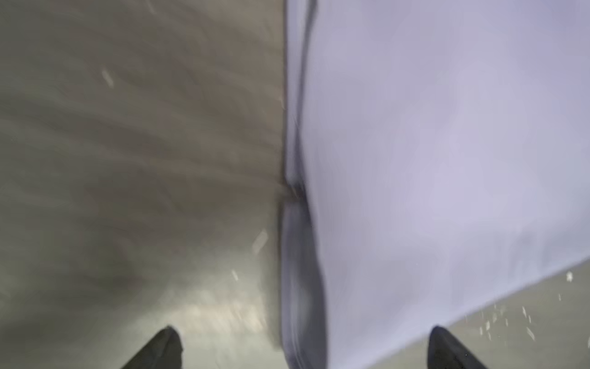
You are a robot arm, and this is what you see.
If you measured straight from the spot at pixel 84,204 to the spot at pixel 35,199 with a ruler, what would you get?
0.013 m.
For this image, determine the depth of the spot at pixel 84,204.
0.102 m.
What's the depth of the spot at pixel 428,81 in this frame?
0.133 m.
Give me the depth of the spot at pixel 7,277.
0.095 m.
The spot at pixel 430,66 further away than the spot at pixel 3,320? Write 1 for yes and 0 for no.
1
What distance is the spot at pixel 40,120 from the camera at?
0.093 m.
